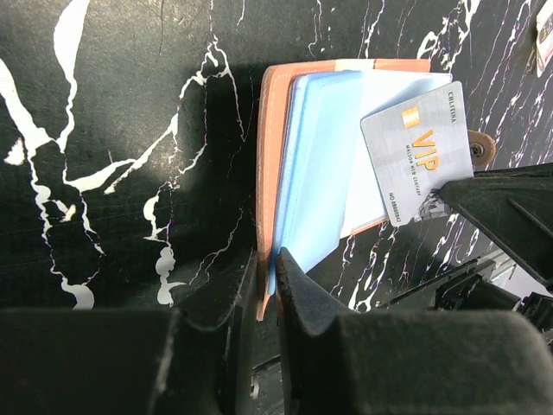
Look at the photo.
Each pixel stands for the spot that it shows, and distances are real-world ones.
- est. distance the spot at pixel (201, 108) to the spot at pixel (244, 106): 0.019 m.
- distance camera to the spot at pixel (280, 232): 0.138 m.
- Euclidean distance the spot at pixel (313, 158) to the spot at pixel (98, 297): 0.100 m.
- estimated depth of the spot at pixel (514, 31): 0.276 m.
- distance camera to the spot at pixel (297, 169): 0.133 m.
- the spot at pixel (244, 106) distance to camera: 0.138 m.
